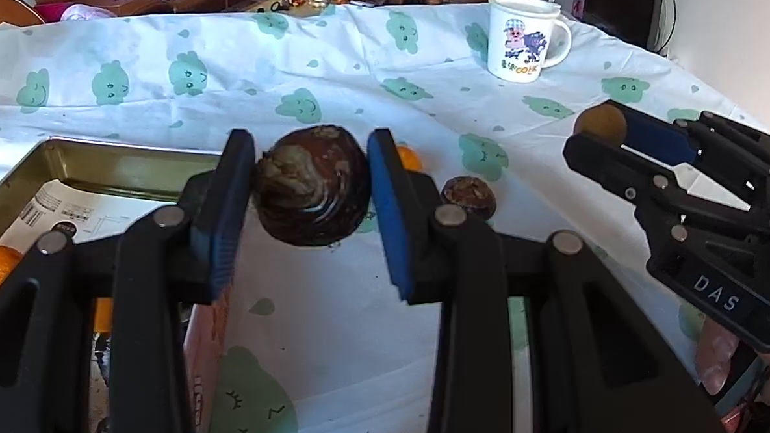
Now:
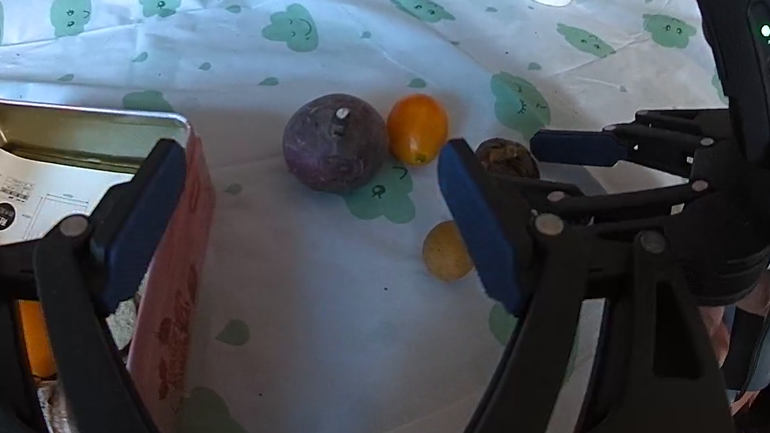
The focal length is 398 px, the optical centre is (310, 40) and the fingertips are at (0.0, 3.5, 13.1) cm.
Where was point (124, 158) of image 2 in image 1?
[172, 193]
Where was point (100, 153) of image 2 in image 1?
[151, 188]
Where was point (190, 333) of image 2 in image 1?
[228, 309]
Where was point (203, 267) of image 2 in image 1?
[236, 263]
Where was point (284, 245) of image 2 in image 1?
[299, 249]
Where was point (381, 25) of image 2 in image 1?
[371, 104]
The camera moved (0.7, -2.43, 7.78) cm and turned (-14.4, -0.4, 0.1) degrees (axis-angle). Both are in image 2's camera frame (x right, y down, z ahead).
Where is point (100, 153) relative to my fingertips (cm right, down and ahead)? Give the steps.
Same point in image 1: (151, 188)
Lens distortion: large, but it has little effect on this depth
Without the rotation = (151, 188) rotated by (14.4, 0.4, -0.1) degrees = (163, 82)
Disparity in y = 82 - 153 = -71 px
Pixels from centre = 82 - 40 = 42 px
Depth = (focal length · move down - pixels from centre · move ahead) / disparity = (398 · (-2.43) - 42 · 7.78) / (-71) = (-967.14 - 326.76) / (-71) = -1293.9 / (-71) = 18.2 cm
Right of the camera ≈ -11.0 cm
Down from the camera ≈ 5.9 cm
Offset = (right, down, depth) - fingertips = (-11.0, 5.9, 18.2) - (0.0, 3.5, 13.1) = (-11.0, 2.4, 5.1) cm
Between the fingers? no
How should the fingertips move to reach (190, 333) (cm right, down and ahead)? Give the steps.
Same point in image 1: (228, 309)
Lens distortion: too large to triangulate
Depth by eye ≈ 12.3 cm
Right of the camera ≈ -4.8 cm
Down from the camera ≈ 11.8 cm
Offset = (right, down, depth) - fingertips = (-4.8, 11.8, 12.3) - (0.0, 3.5, 13.1) = (-4.8, 8.3, -0.8) cm
Between the fingers? no
